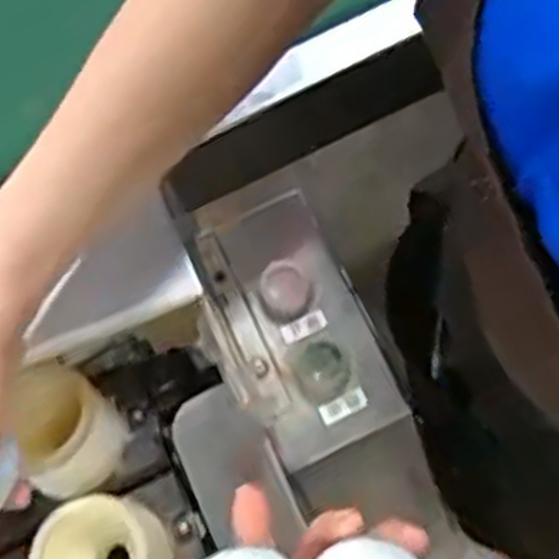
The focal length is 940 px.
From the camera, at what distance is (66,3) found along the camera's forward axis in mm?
788

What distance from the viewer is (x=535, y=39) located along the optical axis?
0.896ft

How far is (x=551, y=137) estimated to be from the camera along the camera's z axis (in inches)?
10.74

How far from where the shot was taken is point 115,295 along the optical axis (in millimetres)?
574

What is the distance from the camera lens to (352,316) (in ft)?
1.796

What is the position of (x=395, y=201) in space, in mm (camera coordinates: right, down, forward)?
(194, -131, 1557)

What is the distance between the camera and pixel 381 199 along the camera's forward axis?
1.556 meters

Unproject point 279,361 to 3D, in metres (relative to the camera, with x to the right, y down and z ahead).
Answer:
(0.000, 0.046, 0.556)

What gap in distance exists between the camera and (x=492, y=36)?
29.2cm

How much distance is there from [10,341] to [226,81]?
0.149m

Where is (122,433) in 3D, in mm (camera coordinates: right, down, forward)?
(-89, 85, 545)

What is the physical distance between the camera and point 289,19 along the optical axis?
1.431 feet

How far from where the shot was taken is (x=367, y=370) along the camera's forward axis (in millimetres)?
556
